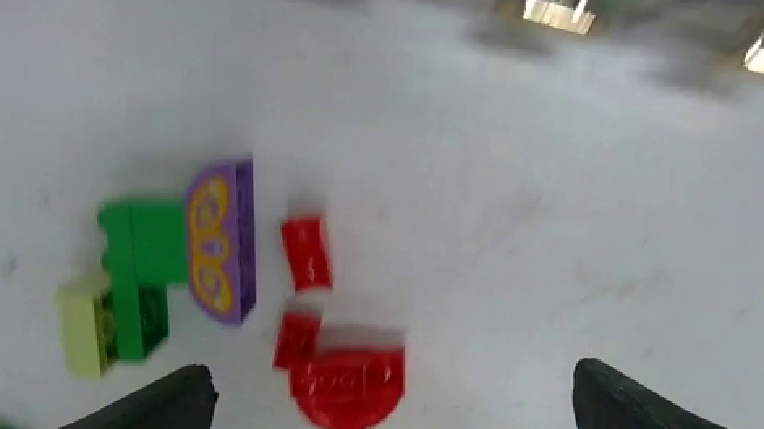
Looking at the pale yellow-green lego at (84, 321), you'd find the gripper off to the right in this shot.
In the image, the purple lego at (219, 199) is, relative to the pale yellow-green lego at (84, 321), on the right.
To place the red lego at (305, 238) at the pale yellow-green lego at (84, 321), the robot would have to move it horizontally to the left in the image.
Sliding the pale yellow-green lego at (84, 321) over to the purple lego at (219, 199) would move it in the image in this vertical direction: up.
